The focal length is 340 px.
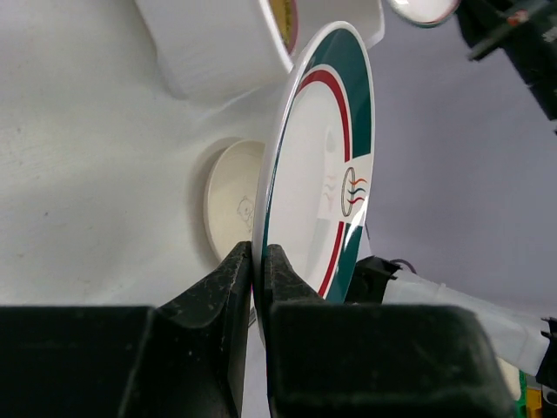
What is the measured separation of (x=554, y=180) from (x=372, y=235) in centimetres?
36.6

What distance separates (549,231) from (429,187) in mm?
227

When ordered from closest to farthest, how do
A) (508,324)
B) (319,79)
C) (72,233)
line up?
(319,79) < (72,233) < (508,324)

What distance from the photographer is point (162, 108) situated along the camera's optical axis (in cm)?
38.0

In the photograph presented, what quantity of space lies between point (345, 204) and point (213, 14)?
7.86 inches

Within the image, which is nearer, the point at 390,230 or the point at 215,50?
the point at 215,50

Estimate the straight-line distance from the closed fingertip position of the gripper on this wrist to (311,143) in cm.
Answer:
9.1

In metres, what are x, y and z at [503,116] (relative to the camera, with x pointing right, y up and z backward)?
(0.414, 0.172, -0.604)

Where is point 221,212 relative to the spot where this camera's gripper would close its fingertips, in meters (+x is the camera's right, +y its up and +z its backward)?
(-0.059, 0.016, -0.290)

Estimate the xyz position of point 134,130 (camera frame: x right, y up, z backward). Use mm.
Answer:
(-142, 85, -350)

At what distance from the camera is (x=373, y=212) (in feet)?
2.636

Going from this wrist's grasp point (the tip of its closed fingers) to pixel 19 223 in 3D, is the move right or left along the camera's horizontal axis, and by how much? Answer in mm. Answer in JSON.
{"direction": "left", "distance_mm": 192}

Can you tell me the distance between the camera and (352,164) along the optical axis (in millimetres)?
270

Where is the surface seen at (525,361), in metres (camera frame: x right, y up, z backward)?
(0.304, -0.179, -0.406)

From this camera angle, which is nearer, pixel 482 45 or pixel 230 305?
pixel 230 305

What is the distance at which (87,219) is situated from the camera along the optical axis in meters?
0.305

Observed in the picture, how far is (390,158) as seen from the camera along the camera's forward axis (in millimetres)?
732

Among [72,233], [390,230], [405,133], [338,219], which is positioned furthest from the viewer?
[390,230]

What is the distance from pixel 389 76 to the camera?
2.184 feet

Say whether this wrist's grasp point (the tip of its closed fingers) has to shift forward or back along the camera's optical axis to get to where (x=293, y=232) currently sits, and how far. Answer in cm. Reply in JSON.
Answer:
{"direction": "forward", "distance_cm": 6.0}

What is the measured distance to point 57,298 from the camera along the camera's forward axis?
0.922 feet

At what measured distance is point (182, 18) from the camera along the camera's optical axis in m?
0.317

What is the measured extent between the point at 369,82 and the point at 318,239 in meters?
0.114

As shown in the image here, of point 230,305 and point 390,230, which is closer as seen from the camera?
point 230,305

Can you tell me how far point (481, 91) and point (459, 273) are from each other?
1.277 ft

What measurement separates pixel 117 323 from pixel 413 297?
50.9cm

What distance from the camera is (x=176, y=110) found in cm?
39.6
